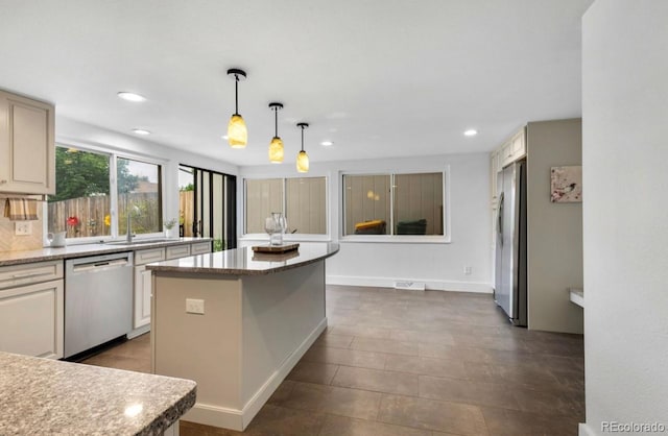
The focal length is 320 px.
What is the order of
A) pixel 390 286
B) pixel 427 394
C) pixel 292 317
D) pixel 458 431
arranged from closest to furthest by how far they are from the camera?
pixel 458 431 < pixel 427 394 < pixel 292 317 < pixel 390 286

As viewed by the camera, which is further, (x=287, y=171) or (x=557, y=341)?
(x=287, y=171)

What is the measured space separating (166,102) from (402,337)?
3.23 meters

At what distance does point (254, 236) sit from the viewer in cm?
651

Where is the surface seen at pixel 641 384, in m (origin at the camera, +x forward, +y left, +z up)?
(1.26, -1.22, -0.66)

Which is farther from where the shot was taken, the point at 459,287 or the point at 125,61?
the point at 459,287

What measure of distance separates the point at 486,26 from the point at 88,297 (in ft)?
12.1

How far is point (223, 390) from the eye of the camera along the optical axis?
1916mm

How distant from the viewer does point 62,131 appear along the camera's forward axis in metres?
3.27

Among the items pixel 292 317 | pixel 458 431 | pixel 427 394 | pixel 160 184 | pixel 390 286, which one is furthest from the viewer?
pixel 390 286

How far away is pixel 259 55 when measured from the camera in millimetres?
2043

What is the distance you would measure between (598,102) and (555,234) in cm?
227

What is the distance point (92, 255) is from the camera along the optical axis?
2.85 meters

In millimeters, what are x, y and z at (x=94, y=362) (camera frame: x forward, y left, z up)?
(2715, 2053, -1239)

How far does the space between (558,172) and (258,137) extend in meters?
3.52

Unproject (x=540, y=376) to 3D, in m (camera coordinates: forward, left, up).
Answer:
(2.50, -1.62, -1.25)

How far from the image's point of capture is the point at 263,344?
85.3 inches

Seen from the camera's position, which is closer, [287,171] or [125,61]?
[125,61]

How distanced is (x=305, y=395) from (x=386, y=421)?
1.95 feet

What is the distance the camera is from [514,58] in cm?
209

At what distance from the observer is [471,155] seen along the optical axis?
523cm

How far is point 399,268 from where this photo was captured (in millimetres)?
5566

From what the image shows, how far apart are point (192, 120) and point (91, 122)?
3.78ft
